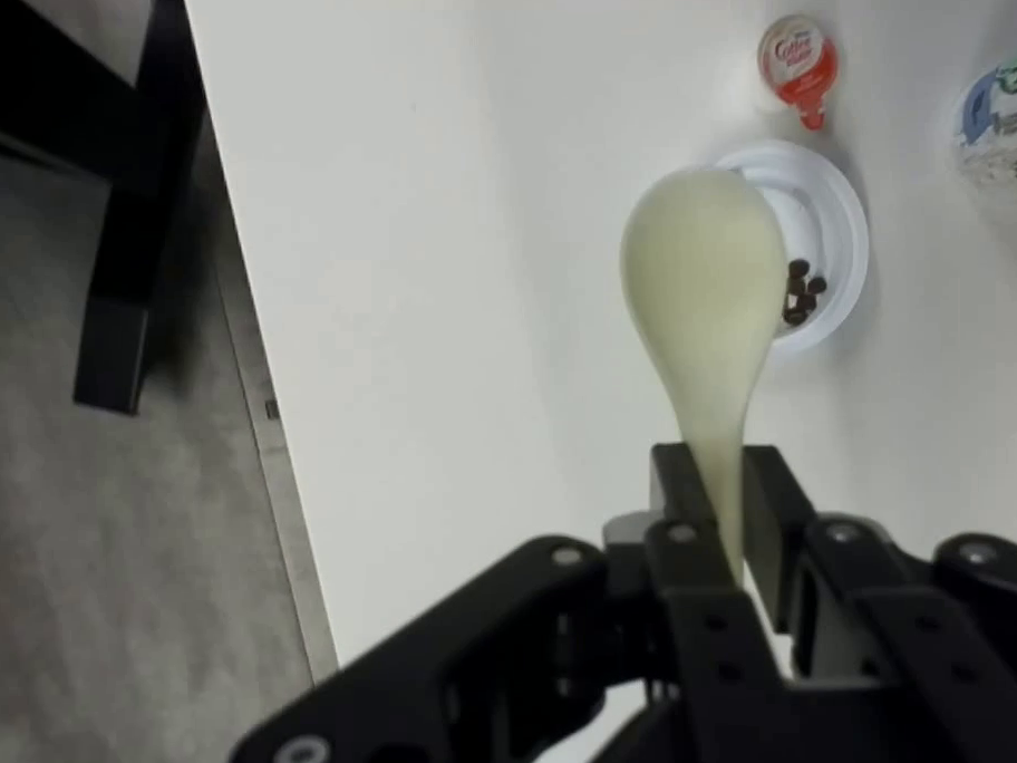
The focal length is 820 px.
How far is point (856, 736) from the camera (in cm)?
8.8
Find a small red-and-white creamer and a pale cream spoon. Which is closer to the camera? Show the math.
Small red-and-white creamer: at (795, 57), depth: about 33.6 cm
Pale cream spoon: at (703, 248), depth: about 17.3 cm
Compare the depths: 17.3 < 33.6
Closer: pale cream spoon
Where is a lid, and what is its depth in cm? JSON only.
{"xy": [852, 256], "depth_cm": 37.6}
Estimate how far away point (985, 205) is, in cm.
38.6
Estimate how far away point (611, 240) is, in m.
0.36
